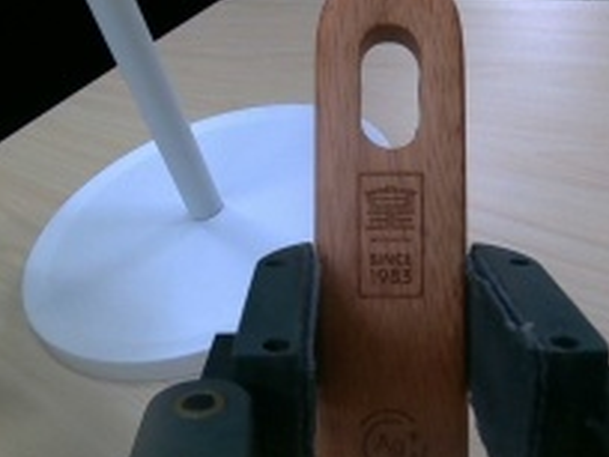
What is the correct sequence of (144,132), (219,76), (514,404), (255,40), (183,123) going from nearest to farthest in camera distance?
(514,404) < (183,123) < (144,132) < (219,76) < (255,40)

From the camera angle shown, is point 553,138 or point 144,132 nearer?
point 553,138

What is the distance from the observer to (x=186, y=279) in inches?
12.22

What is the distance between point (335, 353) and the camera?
8.8 cm

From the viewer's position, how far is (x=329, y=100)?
0.093 metres

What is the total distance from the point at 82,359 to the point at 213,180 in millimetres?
128

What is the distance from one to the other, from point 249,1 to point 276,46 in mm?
131

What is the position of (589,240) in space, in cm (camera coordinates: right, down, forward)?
(12.0, 0.5, 26.8)

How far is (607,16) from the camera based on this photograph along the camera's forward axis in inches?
16.30

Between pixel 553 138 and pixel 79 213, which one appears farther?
pixel 79 213

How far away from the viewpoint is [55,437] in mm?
270

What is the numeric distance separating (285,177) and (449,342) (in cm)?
27.0

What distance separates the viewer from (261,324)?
0.239 feet

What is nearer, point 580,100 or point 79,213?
point 580,100

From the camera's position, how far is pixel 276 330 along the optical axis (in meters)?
0.071

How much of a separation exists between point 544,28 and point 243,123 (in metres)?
0.207

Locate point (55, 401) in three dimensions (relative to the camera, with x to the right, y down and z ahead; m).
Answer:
(-0.109, 0.076, 0.286)

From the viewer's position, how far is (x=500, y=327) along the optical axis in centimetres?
7.7

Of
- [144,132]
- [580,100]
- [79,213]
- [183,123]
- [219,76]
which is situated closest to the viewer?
[183,123]

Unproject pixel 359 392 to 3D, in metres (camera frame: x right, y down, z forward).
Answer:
(0.008, 0.023, 0.088)

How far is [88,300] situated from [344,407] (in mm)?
257

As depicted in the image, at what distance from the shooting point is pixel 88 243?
36.1 cm
